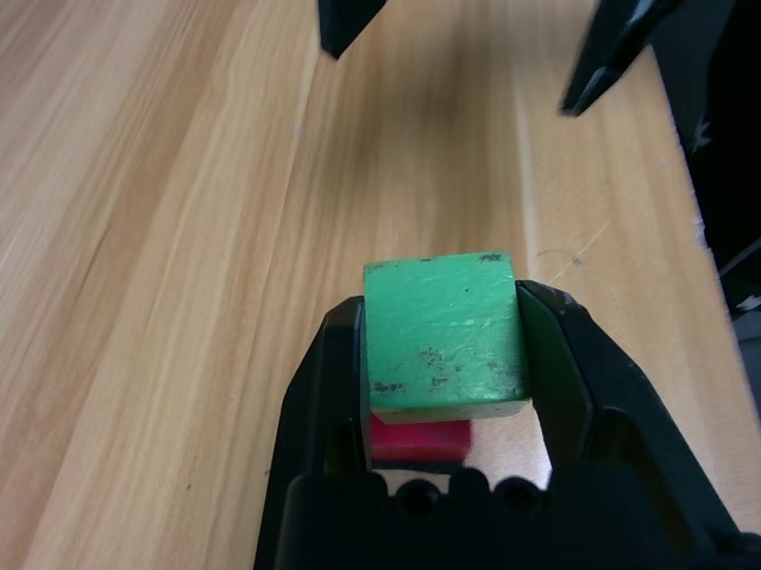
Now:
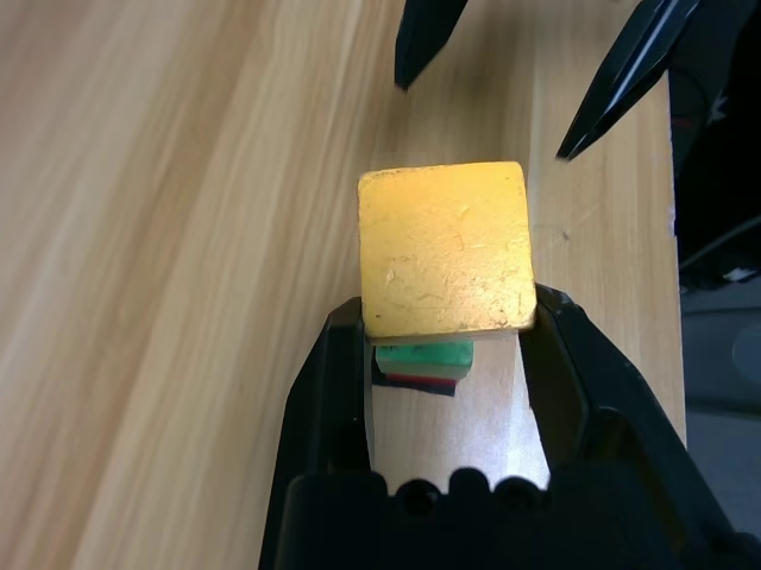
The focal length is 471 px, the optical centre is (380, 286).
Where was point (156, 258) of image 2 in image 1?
[88, 330]
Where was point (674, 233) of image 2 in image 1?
[707, 245]
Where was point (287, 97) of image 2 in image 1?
[242, 140]
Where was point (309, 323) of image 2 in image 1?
[273, 394]
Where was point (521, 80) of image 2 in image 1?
[500, 98]
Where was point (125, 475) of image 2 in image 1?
out of view
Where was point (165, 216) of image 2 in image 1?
[102, 280]
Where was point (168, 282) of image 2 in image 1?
[101, 357]
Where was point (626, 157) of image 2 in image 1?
[632, 167]
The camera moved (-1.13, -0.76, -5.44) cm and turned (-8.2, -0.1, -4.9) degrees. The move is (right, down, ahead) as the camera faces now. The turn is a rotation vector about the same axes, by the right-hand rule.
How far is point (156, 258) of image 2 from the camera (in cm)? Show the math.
Match in image 1: (88, 330)
Lens distortion: small
Corrected for the turn = (88, 330) rotated by (8.2, 0.1, 4.9) degrees = (89, 237)
Parallax in x = 89 - 156 = -67 px
Pixels from centre = 89 - 380 = -291 px
Depth = (focal length * move right - pixels from centre * move ahead) / parallax = (471 * (-1.13) - (-291) * (-5.44)) / (-67) = (-532.23 - 1583.04) / (-67) = -2115.27 / (-67) = 31.6 cm
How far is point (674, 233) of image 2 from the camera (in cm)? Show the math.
Match in image 1: (707, 245)
Lens distortion: small
Corrected for the turn = (707, 245) rotated by (8.2, 0.1, 4.9) degrees = (720, 205)
Parallax in x = 720 - 674 = 46 px
Pixels from centre = 720 - 380 = 340 px
Depth = (focal length * move right - pixels from centre * move ahead) / parallax = (471 * (-1.13) - 340 * (-5.44)) / 46 = (-532.23 - (-1849.6)) / 46 = 1317.37 / 46 = 28.6 cm
